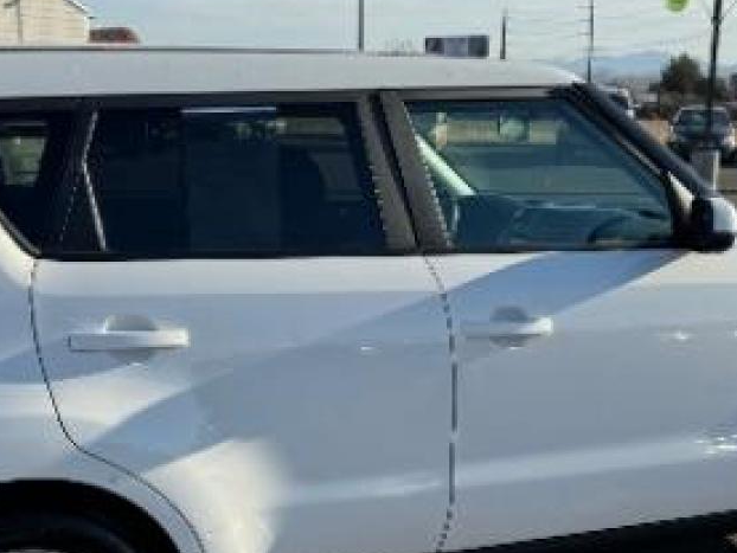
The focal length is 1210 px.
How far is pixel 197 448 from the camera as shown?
2917 millimetres

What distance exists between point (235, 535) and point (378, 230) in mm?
883

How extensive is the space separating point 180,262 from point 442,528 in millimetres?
1048

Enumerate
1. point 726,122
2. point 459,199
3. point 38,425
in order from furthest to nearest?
point 726,122, point 459,199, point 38,425

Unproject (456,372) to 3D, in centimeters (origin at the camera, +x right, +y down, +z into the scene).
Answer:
(23, 26, 322)

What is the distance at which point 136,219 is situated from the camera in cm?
297

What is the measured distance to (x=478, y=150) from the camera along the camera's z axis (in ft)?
12.0

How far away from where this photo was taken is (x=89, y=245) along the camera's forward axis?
288 centimetres

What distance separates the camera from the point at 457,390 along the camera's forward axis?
10.6 feet

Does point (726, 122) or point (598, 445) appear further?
point (726, 122)

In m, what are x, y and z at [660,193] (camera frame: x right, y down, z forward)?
(0.86, -0.24, 3.66)

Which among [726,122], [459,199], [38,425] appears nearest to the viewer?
[38,425]

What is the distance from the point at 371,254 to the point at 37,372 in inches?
36.8

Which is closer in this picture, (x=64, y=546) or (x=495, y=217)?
(x=64, y=546)

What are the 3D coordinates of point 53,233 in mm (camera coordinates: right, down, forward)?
(-742, -99, 2854)

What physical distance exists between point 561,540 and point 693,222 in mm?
998

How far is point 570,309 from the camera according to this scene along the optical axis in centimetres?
338

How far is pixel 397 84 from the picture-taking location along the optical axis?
132 inches

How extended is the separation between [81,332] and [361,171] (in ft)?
2.96

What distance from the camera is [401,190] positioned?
10.8 feet

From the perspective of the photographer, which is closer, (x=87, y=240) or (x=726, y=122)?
(x=87, y=240)

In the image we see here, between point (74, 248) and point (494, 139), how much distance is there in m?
1.36

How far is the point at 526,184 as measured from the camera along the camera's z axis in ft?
12.2
